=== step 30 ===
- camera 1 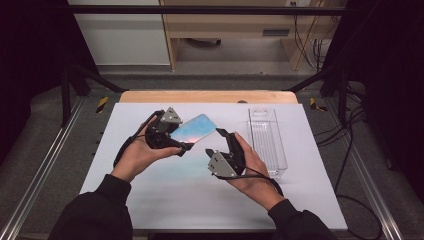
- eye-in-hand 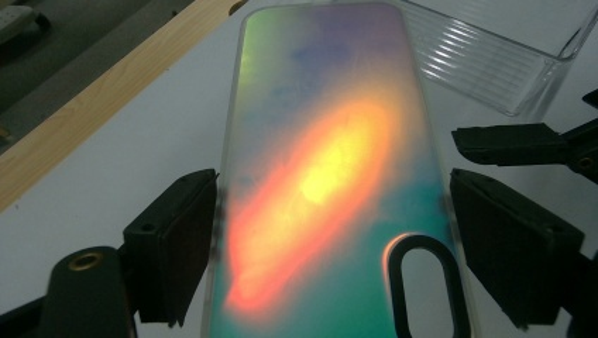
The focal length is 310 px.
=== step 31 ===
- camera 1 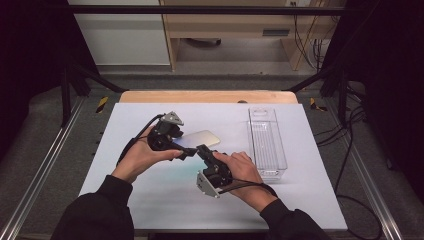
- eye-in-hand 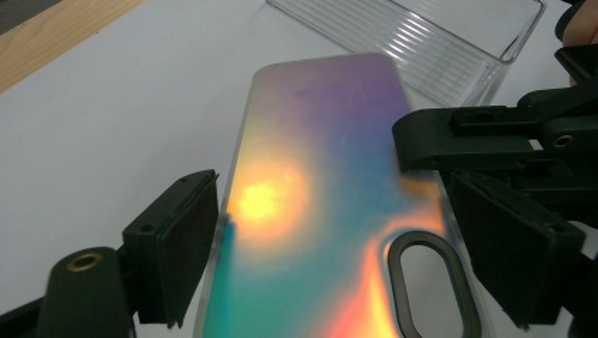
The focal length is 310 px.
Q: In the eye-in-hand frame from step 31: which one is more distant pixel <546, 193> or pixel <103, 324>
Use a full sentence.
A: Ranking pixel <546, 193> and pixel <103, 324> by depth, the farther comes out as pixel <546, 193>.
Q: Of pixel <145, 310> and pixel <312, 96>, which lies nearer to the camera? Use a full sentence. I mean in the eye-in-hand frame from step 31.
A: Looking at pixel <145, 310> and pixel <312, 96>, what sits nearer the lens is pixel <145, 310>.
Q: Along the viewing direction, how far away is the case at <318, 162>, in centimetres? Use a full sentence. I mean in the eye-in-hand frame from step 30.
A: The distance between the lens and the case at <318, 162> is 9.0 centimeters.
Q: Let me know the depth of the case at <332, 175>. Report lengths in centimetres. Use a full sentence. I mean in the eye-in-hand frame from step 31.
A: The camera is separated from the case at <332, 175> by 9.1 centimeters.
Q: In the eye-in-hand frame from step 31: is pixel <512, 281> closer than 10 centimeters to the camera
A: yep
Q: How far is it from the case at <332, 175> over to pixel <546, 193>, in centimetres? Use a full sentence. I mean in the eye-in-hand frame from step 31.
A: distance from the case at <332, 175> to pixel <546, 193> is roughly 7.6 centimeters
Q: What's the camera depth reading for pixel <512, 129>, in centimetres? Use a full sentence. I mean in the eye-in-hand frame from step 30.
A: Relative to the camera, pixel <512, 129> sits at a depth of 14.0 centimeters.
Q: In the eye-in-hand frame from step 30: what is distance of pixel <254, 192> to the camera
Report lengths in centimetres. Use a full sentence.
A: The range from the camera to pixel <254, 192> is 8.7 centimeters.
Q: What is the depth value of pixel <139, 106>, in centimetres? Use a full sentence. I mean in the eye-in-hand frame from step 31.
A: Measured from the camera, pixel <139, 106> is 28.0 centimeters away.
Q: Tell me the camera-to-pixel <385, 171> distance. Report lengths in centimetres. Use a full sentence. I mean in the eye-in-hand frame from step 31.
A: Pixel <385, 171> lies at roughly 9.2 centimeters from the camera.
